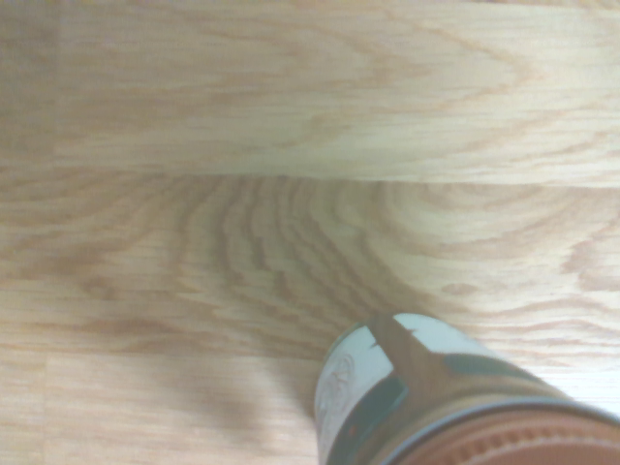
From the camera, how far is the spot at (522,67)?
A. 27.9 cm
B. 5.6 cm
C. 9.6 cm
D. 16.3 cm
D. 16.3 cm
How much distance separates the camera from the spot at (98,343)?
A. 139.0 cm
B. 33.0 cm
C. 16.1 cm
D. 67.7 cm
C. 16.1 cm
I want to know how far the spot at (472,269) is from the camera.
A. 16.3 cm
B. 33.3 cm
A. 16.3 cm
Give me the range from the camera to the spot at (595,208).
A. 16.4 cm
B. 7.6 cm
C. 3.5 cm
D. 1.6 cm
A. 16.4 cm
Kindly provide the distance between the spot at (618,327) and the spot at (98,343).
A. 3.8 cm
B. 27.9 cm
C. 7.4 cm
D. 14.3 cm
D. 14.3 cm
